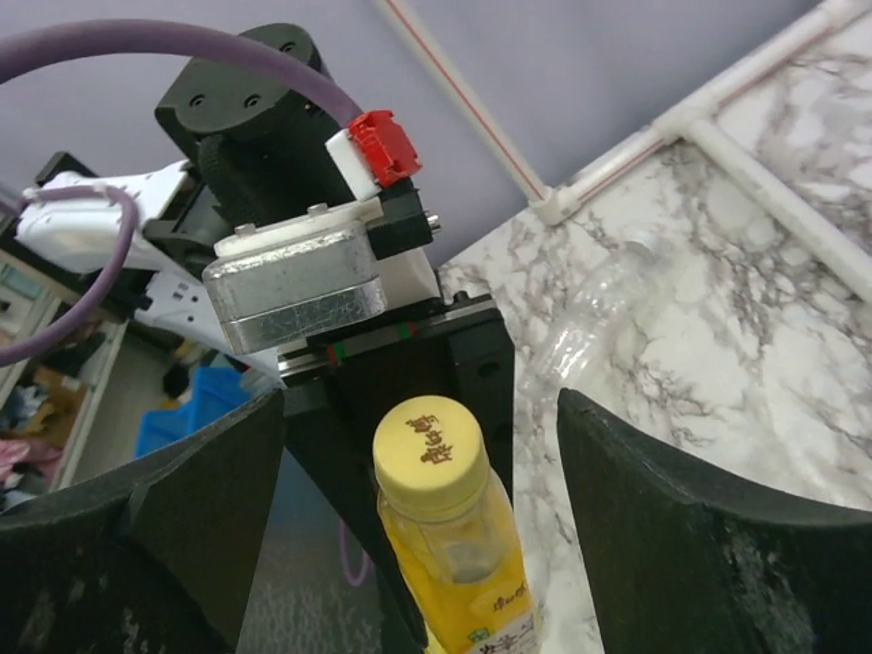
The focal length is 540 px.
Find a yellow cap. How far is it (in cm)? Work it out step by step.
Pixel: (428, 443)
Edges: (414, 398), (444, 519)
Size in the image = sqrt((444 - 414)**2 + (519 - 398)**2) = 125 px
Real size ~ 3.3 cm
Depth = focal length * real size / size in the image = 540 * 3.3 / 125 = 14.3 cm
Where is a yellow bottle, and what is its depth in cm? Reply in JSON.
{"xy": [443, 503], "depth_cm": 13.5}
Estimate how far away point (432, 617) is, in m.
0.184
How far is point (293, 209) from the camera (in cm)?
21.7
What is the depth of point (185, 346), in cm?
296.5
